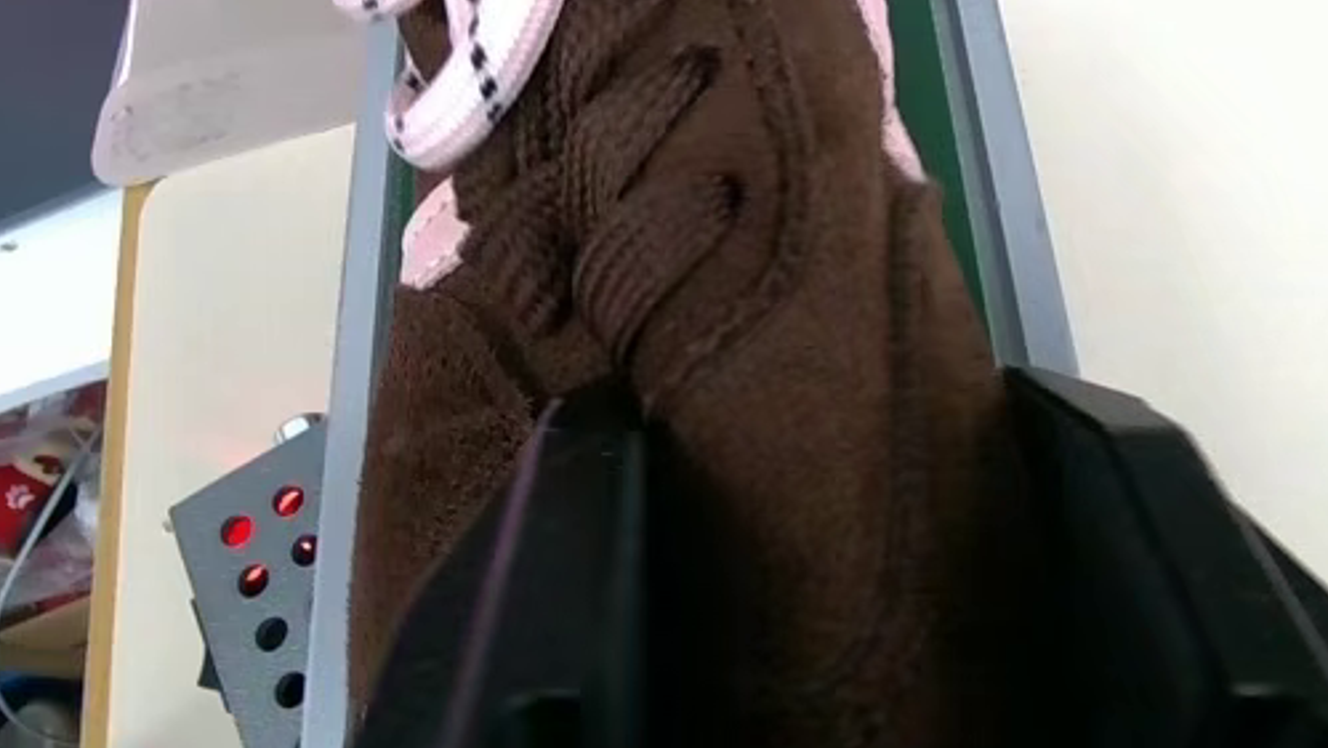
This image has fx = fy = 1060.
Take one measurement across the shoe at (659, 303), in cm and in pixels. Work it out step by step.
Real size ≈ 5.3 cm
Edges: (391, 354), (948, 250)
Apparent size = √((948 − 391)² + (354 − 250)²) = 567 px
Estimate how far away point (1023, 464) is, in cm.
8.9
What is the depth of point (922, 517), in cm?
8.2
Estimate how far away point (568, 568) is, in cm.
6.8
